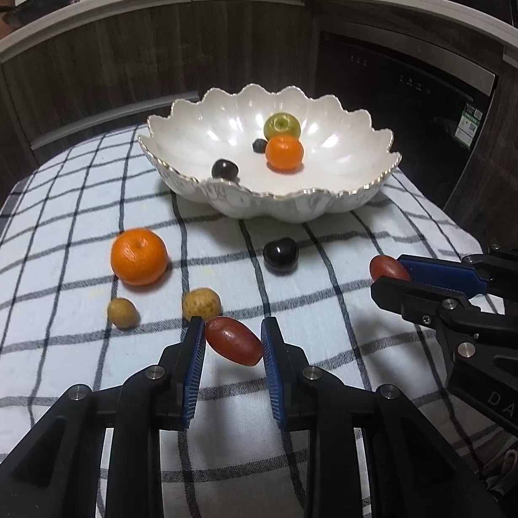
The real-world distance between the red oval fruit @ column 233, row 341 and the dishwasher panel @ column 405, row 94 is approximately 25.5 inches.
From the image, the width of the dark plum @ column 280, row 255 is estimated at 1.1 inches.
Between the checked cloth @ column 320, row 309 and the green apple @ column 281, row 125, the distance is 8.9 inches.
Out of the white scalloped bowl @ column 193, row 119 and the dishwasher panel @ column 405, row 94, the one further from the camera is the dishwasher panel.
